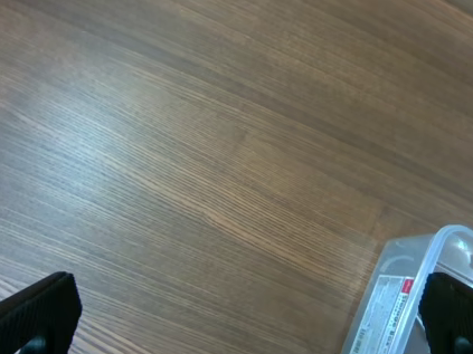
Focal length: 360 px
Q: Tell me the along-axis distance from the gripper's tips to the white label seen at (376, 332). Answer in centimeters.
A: 13.7 cm
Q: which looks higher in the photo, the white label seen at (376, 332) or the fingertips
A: the fingertips
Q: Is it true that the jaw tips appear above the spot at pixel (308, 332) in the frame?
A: yes
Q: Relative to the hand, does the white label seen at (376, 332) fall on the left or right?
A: right
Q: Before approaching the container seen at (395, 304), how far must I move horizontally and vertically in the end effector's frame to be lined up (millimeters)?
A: right: 115 mm, then down: 158 mm
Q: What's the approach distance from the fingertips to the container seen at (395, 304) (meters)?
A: 0.140 m
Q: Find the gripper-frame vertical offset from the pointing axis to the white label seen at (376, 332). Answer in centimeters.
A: down: 18.6 cm
